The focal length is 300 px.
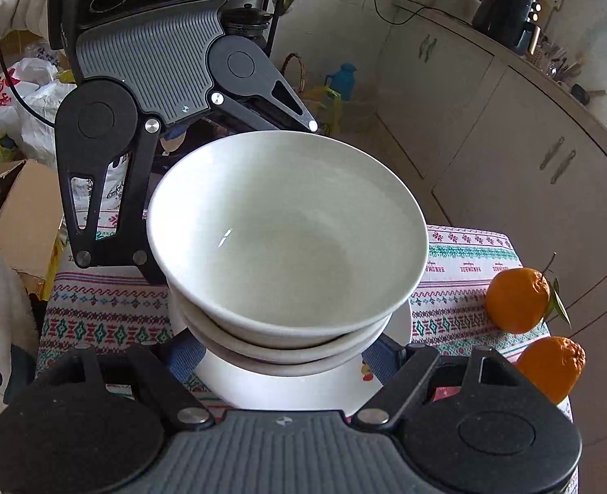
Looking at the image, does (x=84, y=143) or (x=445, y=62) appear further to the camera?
(x=445, y=62)

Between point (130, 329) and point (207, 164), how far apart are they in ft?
0.516

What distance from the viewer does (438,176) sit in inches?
48.85

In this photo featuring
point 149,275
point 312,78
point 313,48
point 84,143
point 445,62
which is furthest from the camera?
point 312,78

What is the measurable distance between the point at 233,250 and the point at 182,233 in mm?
32

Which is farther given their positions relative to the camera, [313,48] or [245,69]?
[313,48]

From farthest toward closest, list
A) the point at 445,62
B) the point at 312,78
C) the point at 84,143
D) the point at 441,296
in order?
the point at 312,78
the point at 445,62
the point at 441,296
the point at 84,143

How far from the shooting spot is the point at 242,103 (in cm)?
16.3

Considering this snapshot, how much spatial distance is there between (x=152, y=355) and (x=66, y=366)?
1.12 inches

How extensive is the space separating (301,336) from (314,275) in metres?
0.065

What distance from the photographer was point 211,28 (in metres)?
0.132

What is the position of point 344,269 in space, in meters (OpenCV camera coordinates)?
(0.019, 0.011, 0.142)

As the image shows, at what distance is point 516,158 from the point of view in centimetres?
83.8

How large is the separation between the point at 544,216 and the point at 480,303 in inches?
28.78

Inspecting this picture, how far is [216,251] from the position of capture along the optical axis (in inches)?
5.54

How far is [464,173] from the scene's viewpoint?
1089 mm

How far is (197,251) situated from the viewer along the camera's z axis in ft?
0.425

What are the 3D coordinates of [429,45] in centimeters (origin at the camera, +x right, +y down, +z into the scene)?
(61.6, -96.0, 113.2)

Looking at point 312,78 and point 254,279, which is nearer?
point 254,279

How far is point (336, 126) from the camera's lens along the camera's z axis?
1200 millimetres

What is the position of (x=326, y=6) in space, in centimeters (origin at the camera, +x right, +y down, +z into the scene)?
(14.3, -126.5, 123.6)

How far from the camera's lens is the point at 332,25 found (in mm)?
1332

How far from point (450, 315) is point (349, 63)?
4.982 feet
